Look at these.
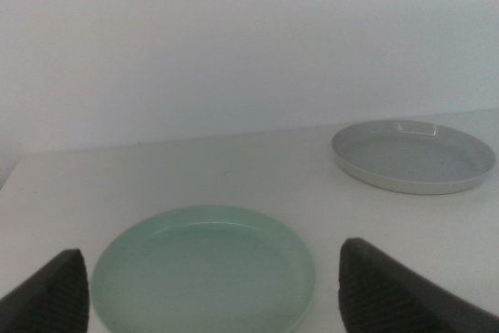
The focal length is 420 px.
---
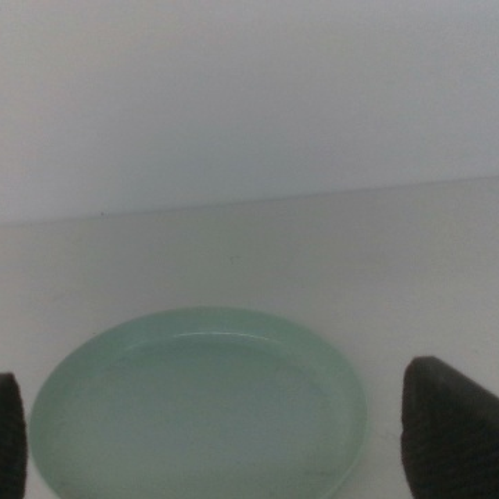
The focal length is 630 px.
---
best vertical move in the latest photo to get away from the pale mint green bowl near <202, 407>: up
